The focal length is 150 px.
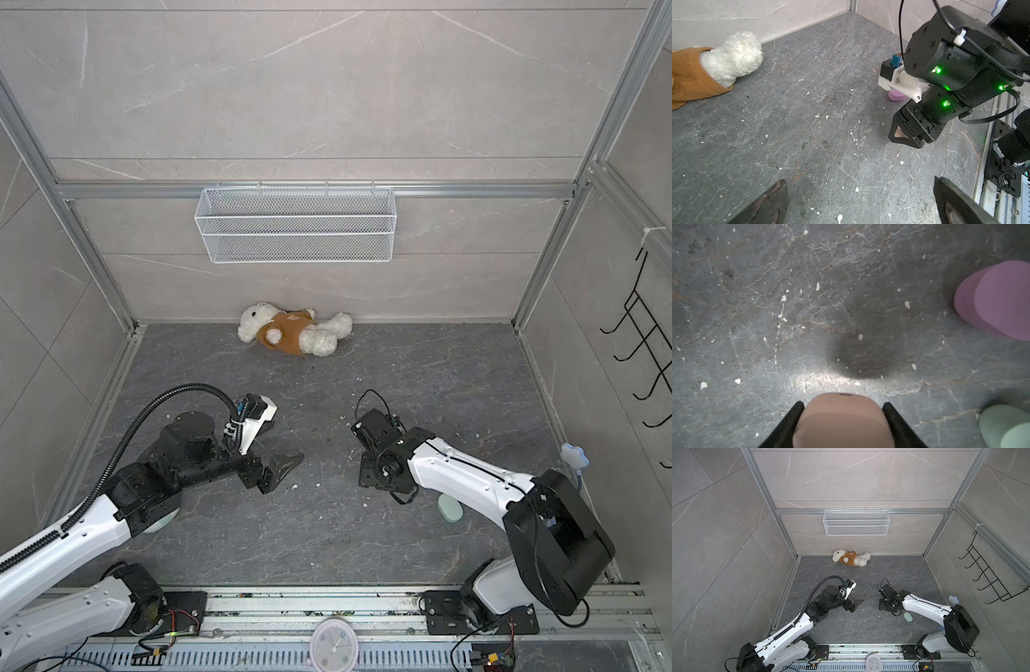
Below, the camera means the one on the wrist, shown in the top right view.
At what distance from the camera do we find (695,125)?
0.346 meters

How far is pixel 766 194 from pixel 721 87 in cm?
38.3

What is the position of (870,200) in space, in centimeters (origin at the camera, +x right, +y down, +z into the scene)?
(3.9, 15.6, 29.0)

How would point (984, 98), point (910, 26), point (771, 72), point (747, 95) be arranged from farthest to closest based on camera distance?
point (910, 26)
point (771, 72)
point (747, 95)
point (984, 98)

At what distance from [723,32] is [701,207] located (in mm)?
425

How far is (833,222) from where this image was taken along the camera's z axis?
27.0 centimetres

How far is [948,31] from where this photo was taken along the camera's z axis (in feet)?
0.411

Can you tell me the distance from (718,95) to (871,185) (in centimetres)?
40.0

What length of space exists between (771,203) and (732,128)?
349 millimetres

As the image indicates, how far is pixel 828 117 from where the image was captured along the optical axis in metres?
0.383

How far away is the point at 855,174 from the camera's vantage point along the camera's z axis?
314 mm

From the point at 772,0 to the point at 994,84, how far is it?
0.627 meters

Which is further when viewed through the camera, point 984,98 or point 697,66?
point 697,66

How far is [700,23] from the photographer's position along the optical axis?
41.2cm

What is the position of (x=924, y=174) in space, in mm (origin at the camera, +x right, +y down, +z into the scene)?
(162, 127, 323)

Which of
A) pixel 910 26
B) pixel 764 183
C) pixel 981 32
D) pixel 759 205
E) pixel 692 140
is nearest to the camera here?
pixel 759 205

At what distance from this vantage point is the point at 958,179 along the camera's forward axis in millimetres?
322

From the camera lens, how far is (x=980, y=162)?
347 mm

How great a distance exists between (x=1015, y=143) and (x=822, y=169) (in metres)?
0.435

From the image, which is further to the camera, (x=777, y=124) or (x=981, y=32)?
(x=777, y=124)

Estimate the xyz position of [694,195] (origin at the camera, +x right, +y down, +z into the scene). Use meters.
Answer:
(-0.260, 0.128, 0.282)

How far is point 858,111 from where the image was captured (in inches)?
15.75
